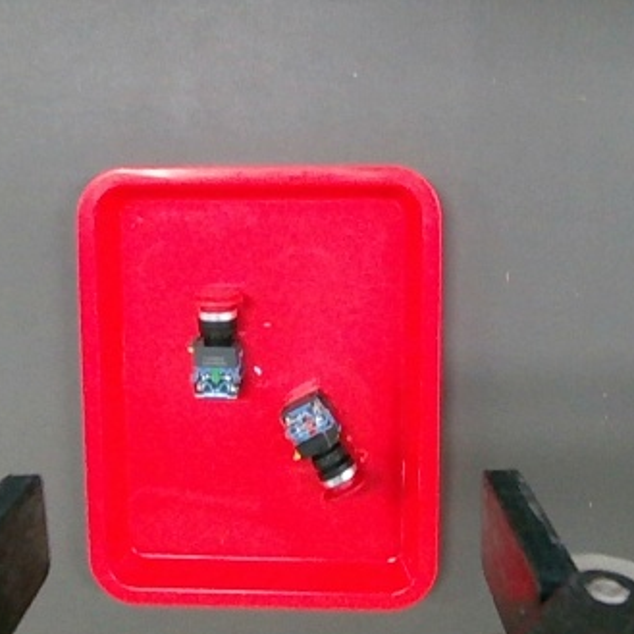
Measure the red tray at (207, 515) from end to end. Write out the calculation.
True size ≈ 32.9 cm
Edge pixels: (260, 168), (260, 604)
Size in pixels = 604 − 168 = 436 px
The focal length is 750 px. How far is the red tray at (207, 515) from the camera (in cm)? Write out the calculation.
Distance = focal length × true size ÷ size in pixels = 750 × 32.9 ÷ 436 = 56.6 cm
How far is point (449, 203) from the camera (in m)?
0.561
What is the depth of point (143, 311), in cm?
57.9
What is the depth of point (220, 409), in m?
0.582
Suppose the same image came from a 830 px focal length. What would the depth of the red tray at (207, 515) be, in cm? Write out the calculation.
Distance = focal length × true size ÷ size in pixels = 830 × 32.9 ÷ 436 = 62.6 cm
